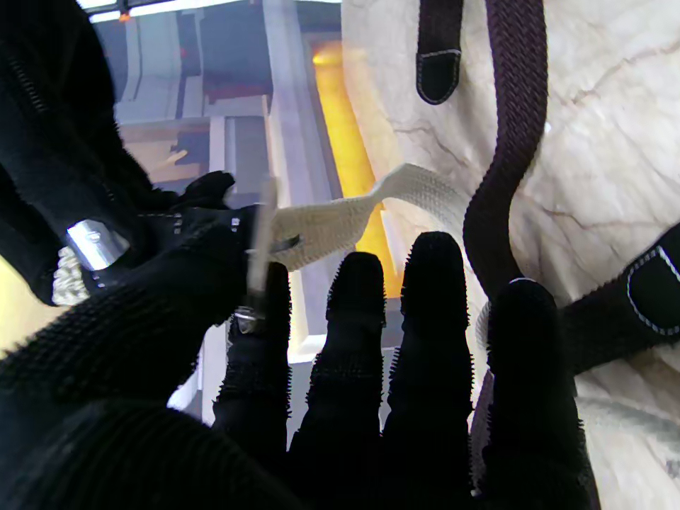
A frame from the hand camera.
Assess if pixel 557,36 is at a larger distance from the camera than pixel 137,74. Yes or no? no
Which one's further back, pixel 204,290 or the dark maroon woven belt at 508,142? the dark maroon woven belt at 508,142
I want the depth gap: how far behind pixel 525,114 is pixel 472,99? around 0.09 m
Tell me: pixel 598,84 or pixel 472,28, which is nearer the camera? pixel 598,84
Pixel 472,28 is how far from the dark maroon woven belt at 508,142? around 0.12 m
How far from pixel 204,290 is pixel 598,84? around 0.19 m
